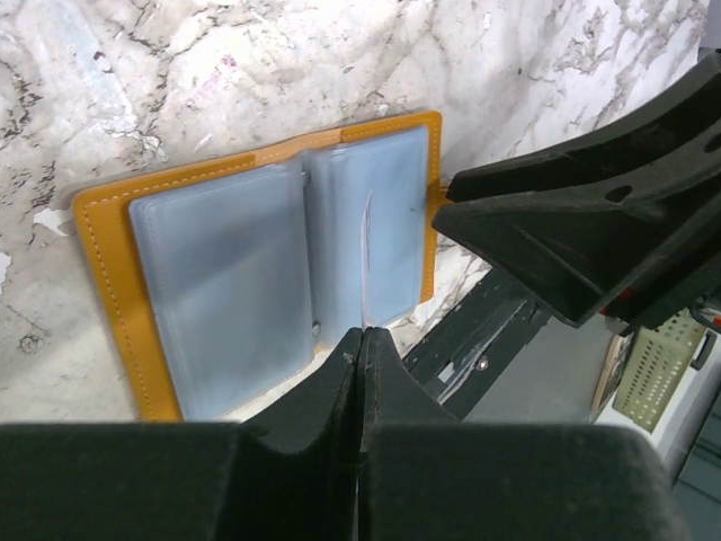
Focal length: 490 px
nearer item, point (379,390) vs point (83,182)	point (379,390)
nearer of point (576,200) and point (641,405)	point (576,200)
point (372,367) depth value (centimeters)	11
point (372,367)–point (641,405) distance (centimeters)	96
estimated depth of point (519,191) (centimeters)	23
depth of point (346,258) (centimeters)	21
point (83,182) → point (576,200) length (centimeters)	17
